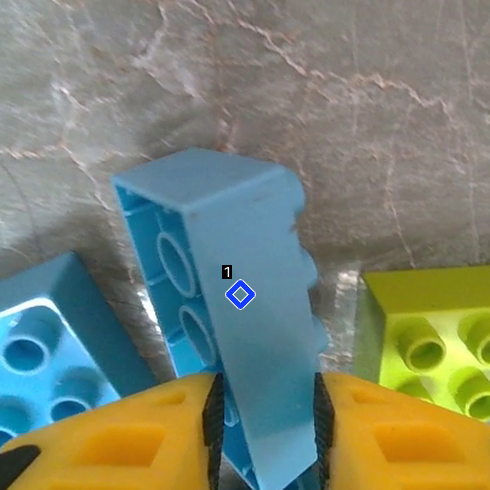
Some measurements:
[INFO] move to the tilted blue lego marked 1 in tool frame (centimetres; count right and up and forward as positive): -0.5, 2.6, -0.3
